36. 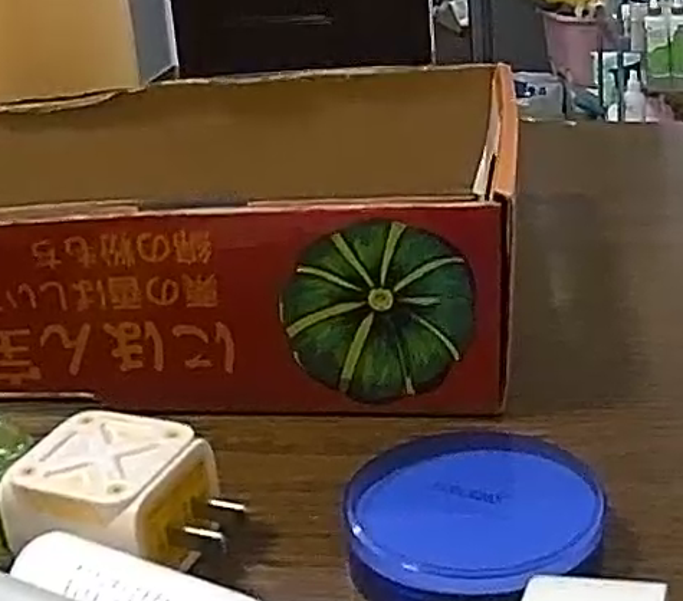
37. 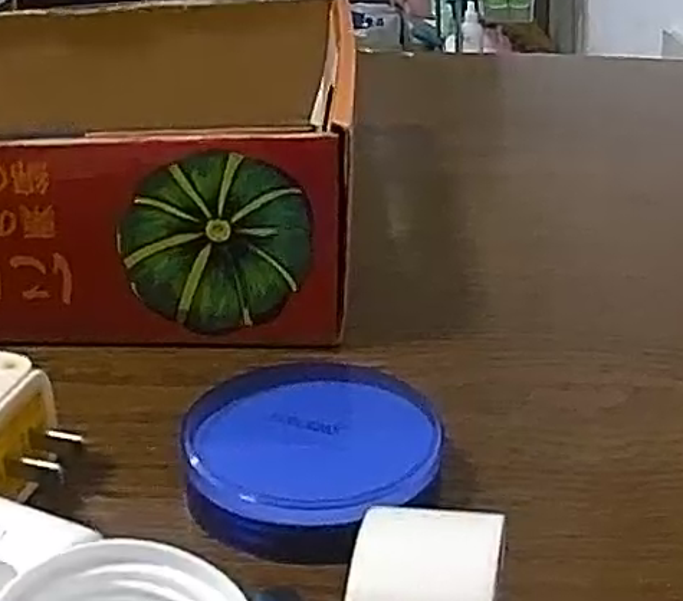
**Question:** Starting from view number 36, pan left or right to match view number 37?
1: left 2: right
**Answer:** 2

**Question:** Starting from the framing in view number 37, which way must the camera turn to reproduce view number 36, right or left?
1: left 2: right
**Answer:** 1

